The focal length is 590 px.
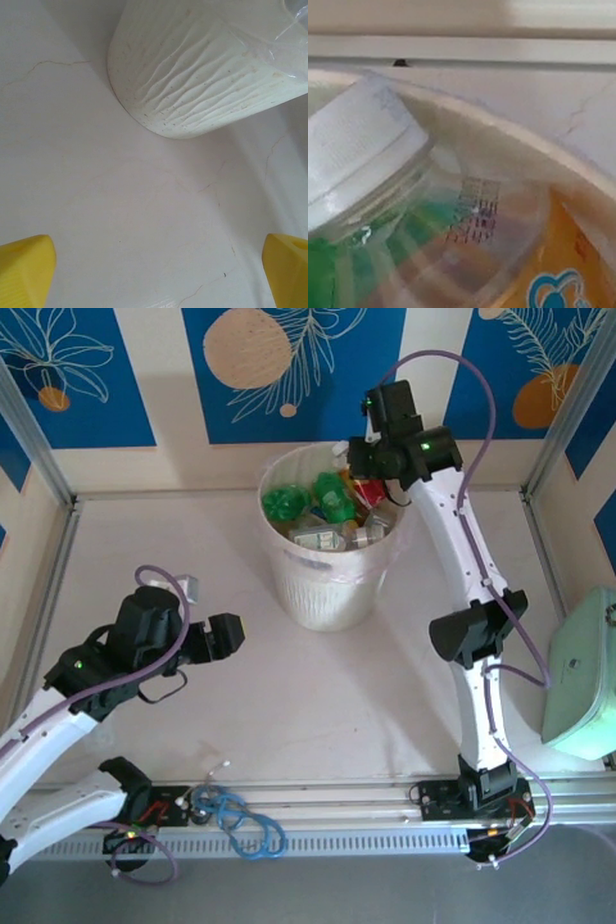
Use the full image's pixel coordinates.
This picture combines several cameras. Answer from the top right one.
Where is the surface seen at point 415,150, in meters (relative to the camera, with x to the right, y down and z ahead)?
(-0.009, -0.001, 0.112)

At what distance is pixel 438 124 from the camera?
119 millimetres

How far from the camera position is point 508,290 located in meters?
0.100

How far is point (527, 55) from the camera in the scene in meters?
0.461

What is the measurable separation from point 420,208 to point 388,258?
11 mm

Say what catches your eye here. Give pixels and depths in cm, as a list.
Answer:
- plastic bottles (398, 244): 11.1 cm

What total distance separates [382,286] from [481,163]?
0.103 ft

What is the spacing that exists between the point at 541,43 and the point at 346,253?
0.375 metres

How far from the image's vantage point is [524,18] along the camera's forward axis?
45.4 centimetres

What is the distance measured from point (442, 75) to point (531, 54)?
73mm

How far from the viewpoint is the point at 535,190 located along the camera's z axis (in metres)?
0.114

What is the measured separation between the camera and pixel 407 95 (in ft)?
0.385

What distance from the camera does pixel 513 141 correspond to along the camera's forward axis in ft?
0.365

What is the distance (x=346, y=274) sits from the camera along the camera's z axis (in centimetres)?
11.3

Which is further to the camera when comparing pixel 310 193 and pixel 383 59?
pixel 383 59

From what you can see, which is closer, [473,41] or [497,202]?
[497,202]

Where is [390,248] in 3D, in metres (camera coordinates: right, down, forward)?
(-0.013, 0.018, 0.111)
